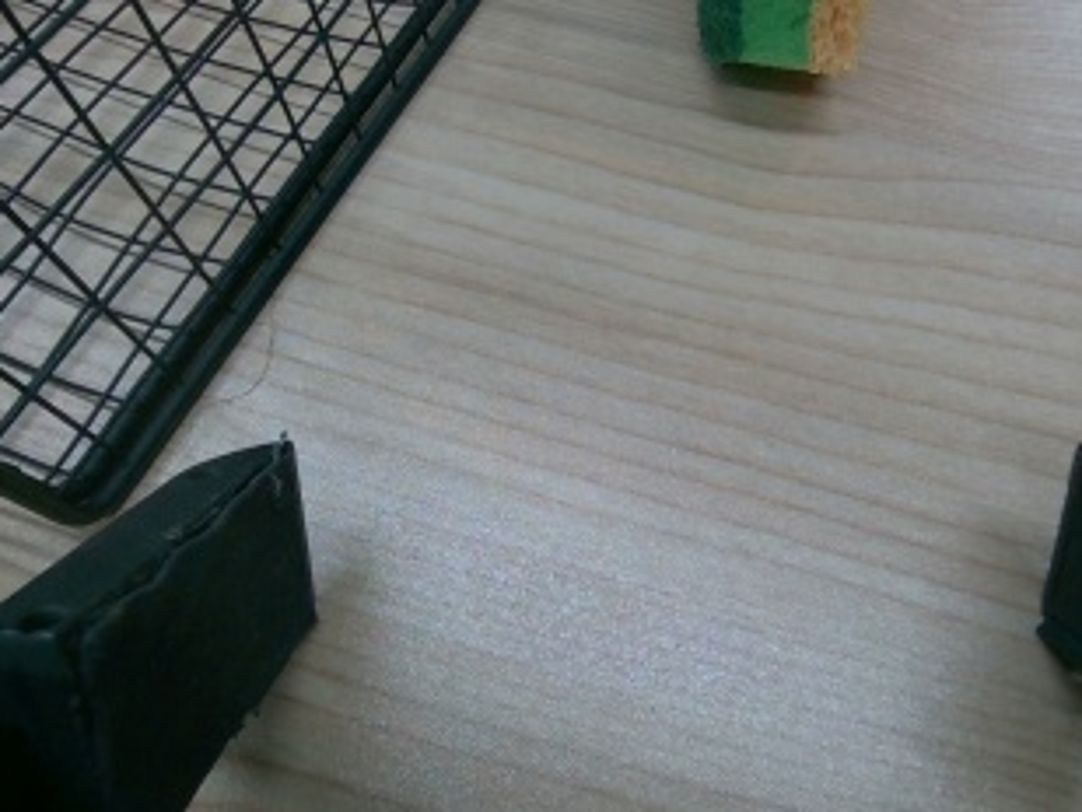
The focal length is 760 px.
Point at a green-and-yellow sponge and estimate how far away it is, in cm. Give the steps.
Location: (754, 43)
Opposite edges: (702, 36), (856, 36)
Size in pixels = 856 - 702 = 154 px
True size: about 2.5 cm
Depth = focal length * true size / size in pixels = 760 * 2.5 / 154 = 12.3 cm
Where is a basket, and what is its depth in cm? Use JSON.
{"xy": [71, 232], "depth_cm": 12.2}
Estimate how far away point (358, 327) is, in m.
0.114
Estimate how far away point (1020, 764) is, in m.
0.086
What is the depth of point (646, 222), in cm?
12.3
